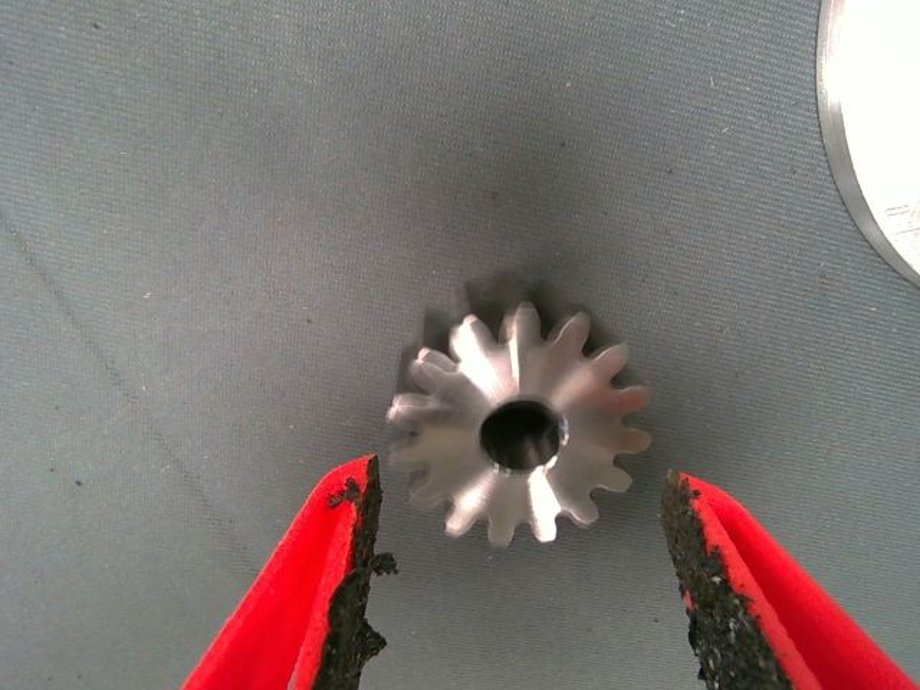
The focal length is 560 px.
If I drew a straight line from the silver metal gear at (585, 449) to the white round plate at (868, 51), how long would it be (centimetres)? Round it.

10

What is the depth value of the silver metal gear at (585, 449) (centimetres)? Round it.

13

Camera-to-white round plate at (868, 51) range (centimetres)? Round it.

12

